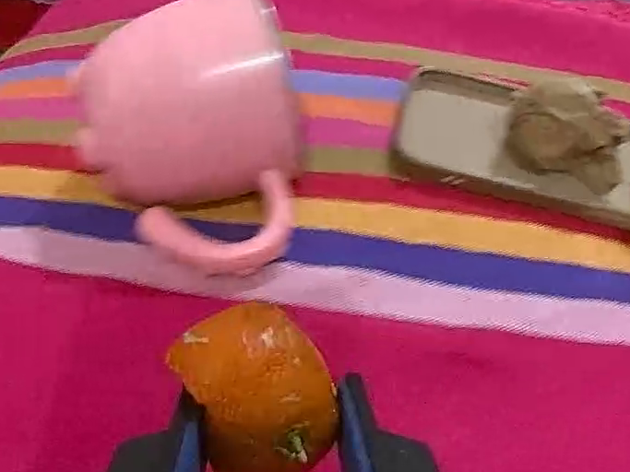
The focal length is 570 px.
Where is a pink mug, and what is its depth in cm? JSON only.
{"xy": [189, 124], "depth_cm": 17.9}
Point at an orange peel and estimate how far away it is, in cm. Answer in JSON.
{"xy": [258, 401], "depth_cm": 10.1}
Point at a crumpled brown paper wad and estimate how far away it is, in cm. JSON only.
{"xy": [563, 124], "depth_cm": 20.4}
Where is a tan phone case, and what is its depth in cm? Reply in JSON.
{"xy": [447, 129], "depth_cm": 24.4}
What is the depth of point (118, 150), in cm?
18.4
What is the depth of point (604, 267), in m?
0.193
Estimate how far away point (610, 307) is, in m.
0.180
